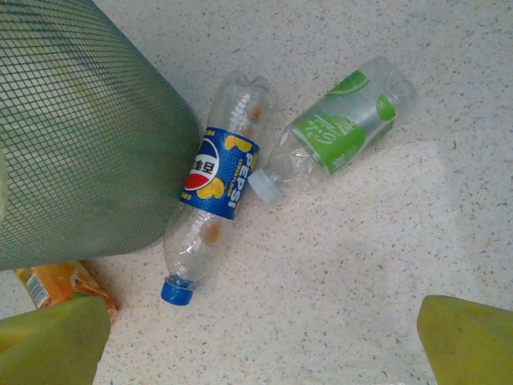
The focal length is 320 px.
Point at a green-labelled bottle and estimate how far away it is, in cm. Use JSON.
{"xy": [345, 128], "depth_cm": 26.2}
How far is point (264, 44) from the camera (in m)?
0.360
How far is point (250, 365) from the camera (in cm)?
31.0
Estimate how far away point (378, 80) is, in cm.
26.1
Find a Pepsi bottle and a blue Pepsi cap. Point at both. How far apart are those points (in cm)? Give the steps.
Pepsi bottle: pixel (216, 185), depth ≈ 28.7 cm
Blue Pepsi cap: pixel (176, 291), depth ≈ 29.8 cm
Offset in the image plane ≈ 10.8 cm
Depth offset = 29.8 − 28.7 = 1.1 cm
Total distance = √(offset in the image plane² + depth offset²) = √(10.8² + 1.1²) = 10.9 cm
